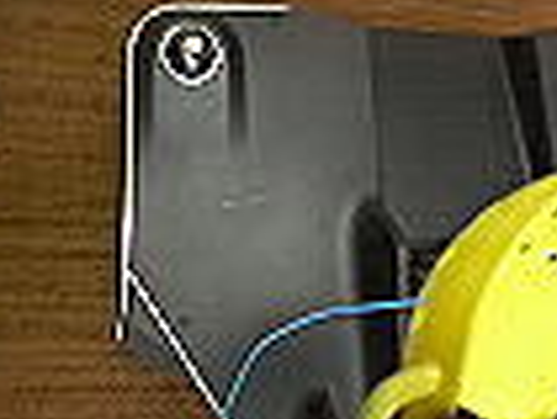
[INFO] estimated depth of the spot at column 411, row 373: 12.8 centimeters
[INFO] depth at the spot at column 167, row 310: 41.2 centimeters
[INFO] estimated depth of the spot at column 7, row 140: 62.0 centimeters
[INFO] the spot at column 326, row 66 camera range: 46.8 centimeters
